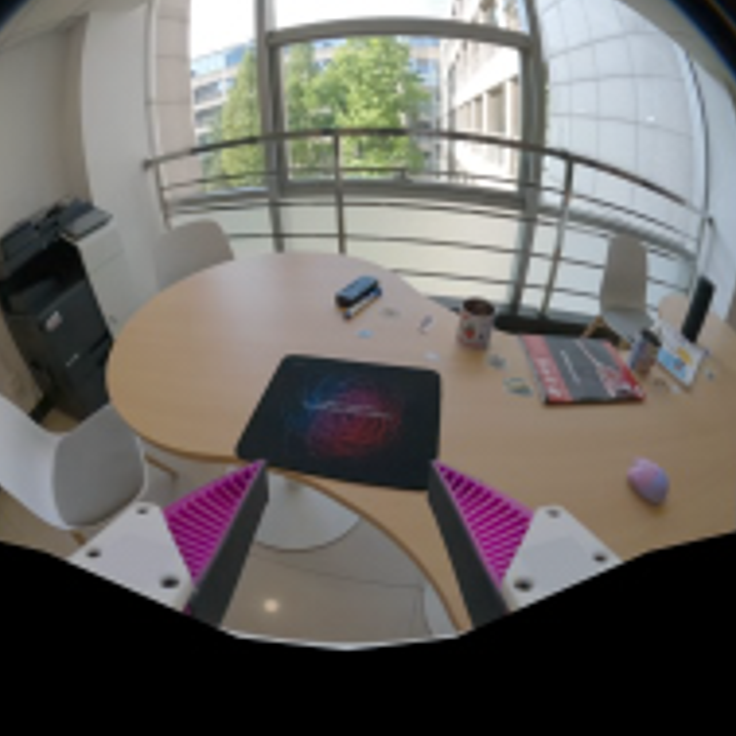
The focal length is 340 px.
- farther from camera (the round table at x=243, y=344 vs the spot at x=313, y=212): the spot at x=313, y=212
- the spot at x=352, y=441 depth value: 0.51 metres
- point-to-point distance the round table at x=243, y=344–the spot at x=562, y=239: 1.83 metres
